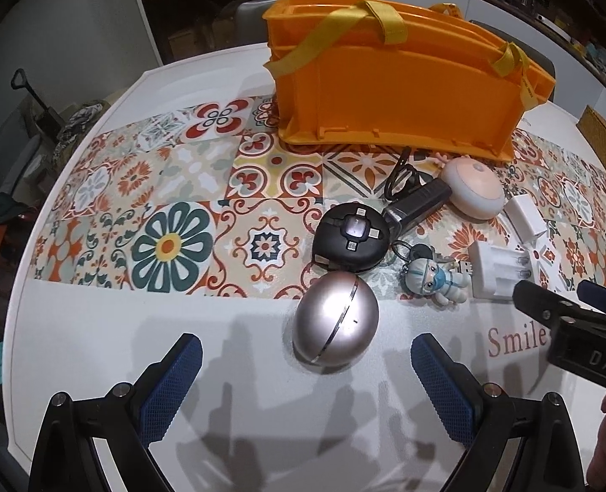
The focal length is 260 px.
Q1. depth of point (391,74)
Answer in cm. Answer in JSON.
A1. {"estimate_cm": 18.1}

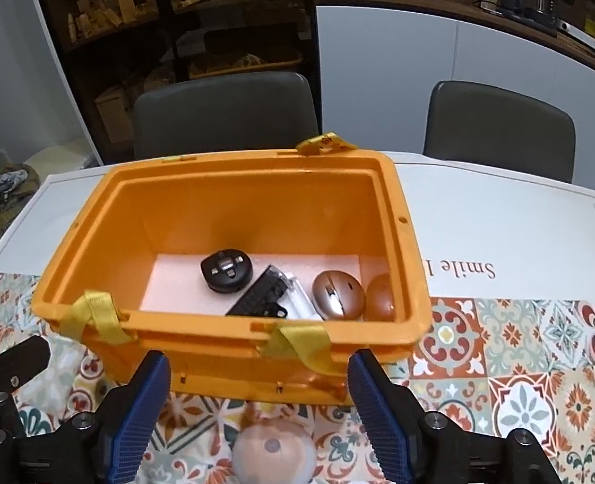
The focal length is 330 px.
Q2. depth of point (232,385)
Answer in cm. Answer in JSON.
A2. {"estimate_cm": 28.0}

